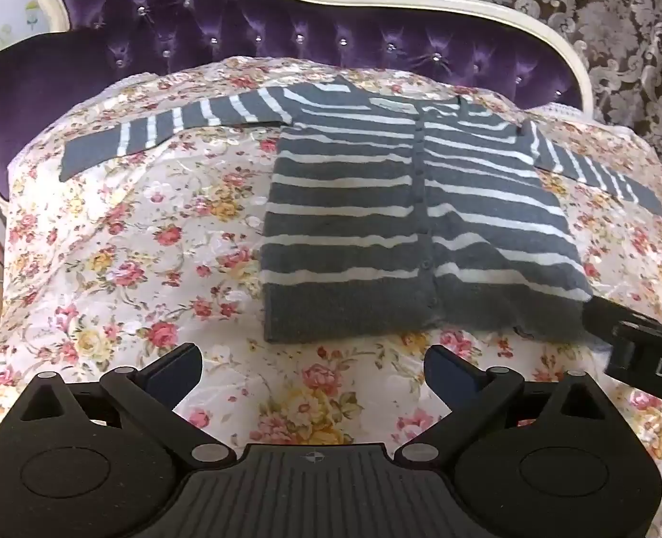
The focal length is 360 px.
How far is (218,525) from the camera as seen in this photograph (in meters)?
0.042

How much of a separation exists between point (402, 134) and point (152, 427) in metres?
0.424

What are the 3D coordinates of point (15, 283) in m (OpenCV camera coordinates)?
(-0.390, 0.018, 0.313)

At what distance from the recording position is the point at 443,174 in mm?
348

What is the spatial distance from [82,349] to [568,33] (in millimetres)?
956

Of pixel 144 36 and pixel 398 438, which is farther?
pixel 144 36

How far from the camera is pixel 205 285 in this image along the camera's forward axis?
0.254 metres

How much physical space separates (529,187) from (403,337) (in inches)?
10.07

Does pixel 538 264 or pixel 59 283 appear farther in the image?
pixel 538 264

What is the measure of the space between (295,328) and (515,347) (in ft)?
0.510

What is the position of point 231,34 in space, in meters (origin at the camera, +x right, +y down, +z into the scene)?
(-0.205, -0.498, 0.614)

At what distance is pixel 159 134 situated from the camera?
1.298ft

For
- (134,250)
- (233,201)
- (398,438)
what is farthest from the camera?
(233,201)

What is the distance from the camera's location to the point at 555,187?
393mm

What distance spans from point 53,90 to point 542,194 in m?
0.785

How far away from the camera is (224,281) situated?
0.260 m

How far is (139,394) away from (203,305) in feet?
0.550

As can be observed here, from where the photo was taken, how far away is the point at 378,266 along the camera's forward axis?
266 millimetres

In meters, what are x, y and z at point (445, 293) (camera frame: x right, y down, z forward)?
(0.082, 0.017, 0.246)

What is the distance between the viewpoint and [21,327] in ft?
0.614

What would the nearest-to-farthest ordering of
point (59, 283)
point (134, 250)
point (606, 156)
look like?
point (59, 283)
point (134, 250)
point (606, 156)

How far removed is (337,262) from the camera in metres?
0.269

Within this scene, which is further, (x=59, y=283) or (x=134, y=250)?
(x=134, y=250)
